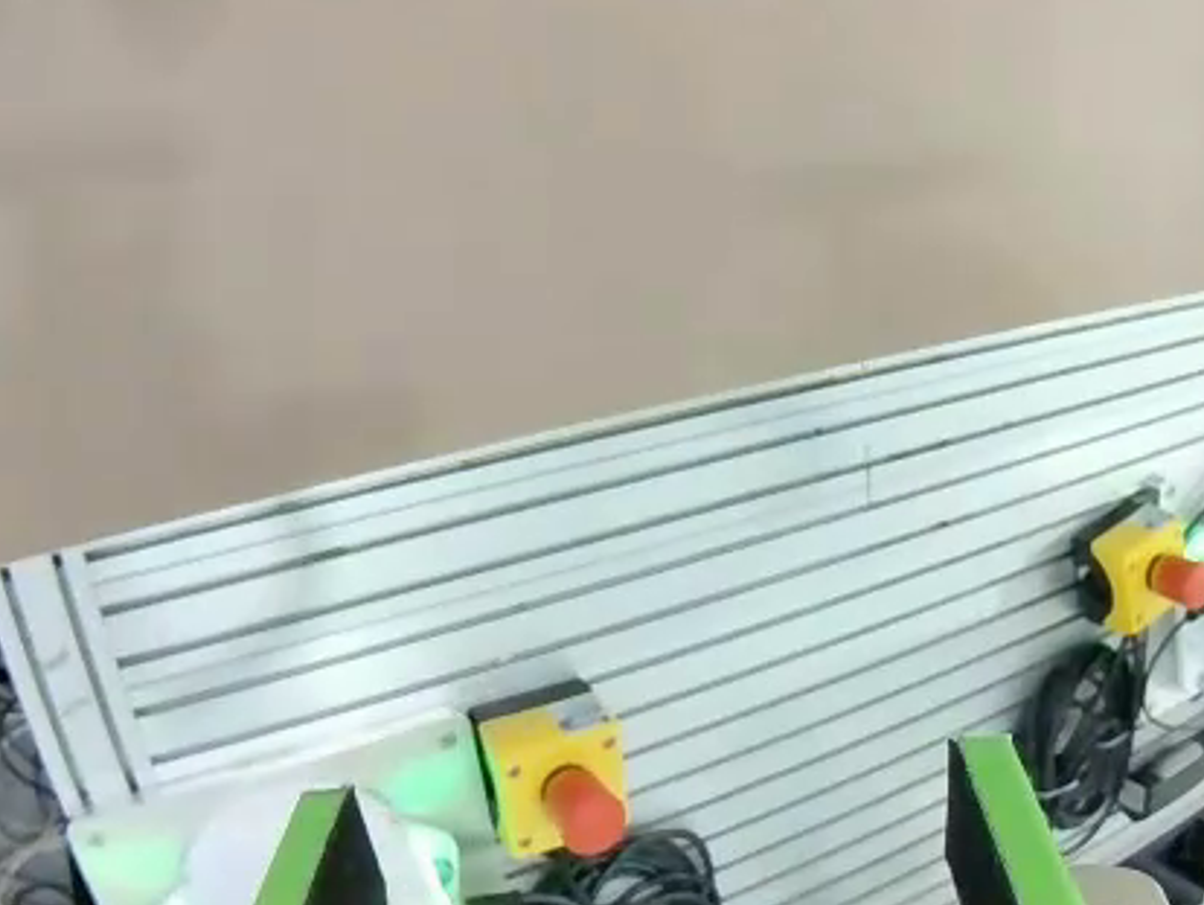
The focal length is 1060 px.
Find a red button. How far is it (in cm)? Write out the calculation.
Pixel: (586, 810)
Edges: (549, 779), (615, 845)
Apparent size = √((615 - 549)² + (845 - 779)²) = 93 px
Actual size ≈ 5.1 cm
Distance = focal length · actual size / apparent size = 1060 · 5.1 / 93 = 58.1 cm
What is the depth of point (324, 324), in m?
0.378
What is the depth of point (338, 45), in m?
0.350
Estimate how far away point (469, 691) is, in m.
0.604
